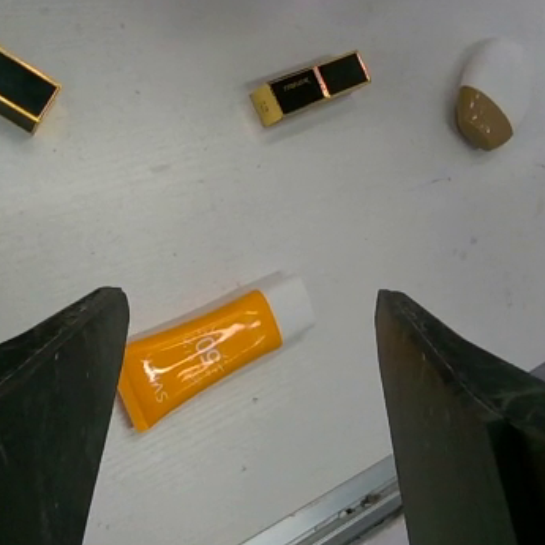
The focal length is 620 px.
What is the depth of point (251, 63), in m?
0.381
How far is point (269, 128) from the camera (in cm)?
38.1
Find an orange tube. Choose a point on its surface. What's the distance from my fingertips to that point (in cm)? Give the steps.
Where the fingertips would meet: pixel (248, 303), depth ≈ 14.9 cm
Orange tube: pixel (176, 362), depth ≈ 31.7 cm
Ahead = object depth − fingertip depth = 31.7 − 14.9 = 16.8 cm
Right of the fingertips ≈ -4.3 cm
Down from the fingertips ≈ 4.9 cm
Straight-line distance = √(ahead² + right² + down²) = √(16.8² + (-4.3)² + 4.9²) = 18.0 cm
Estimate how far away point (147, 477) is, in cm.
31.8
